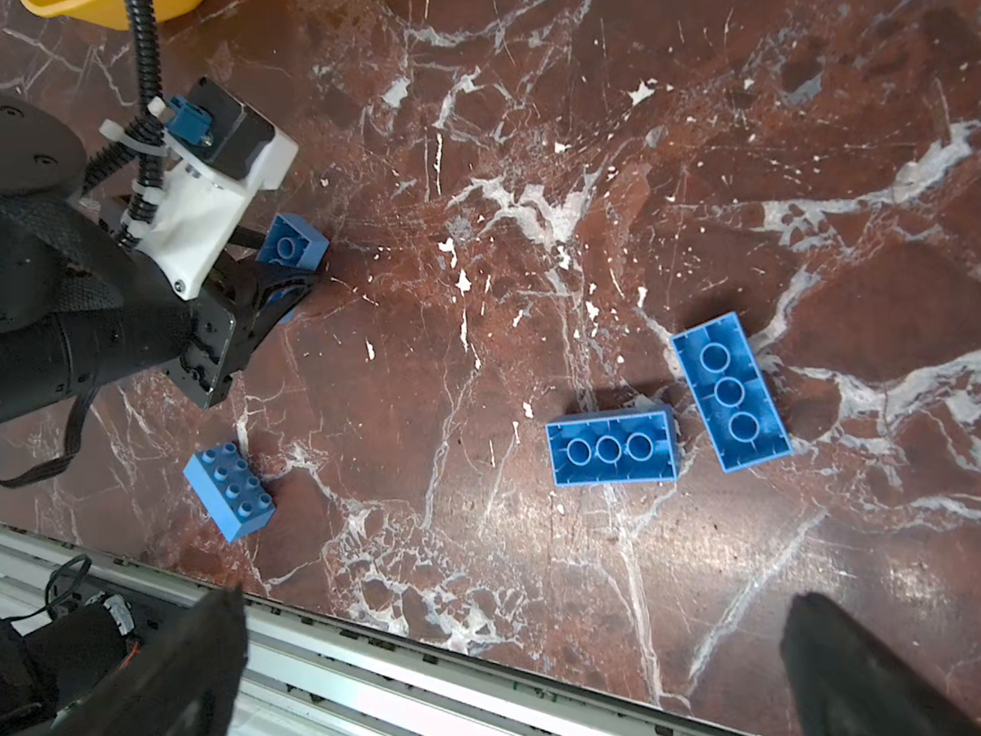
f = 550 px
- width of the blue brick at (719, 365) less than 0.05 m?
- yes
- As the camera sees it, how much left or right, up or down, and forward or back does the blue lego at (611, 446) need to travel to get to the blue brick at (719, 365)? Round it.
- 0.05 m right; 0.04 m up; 0.03 m back
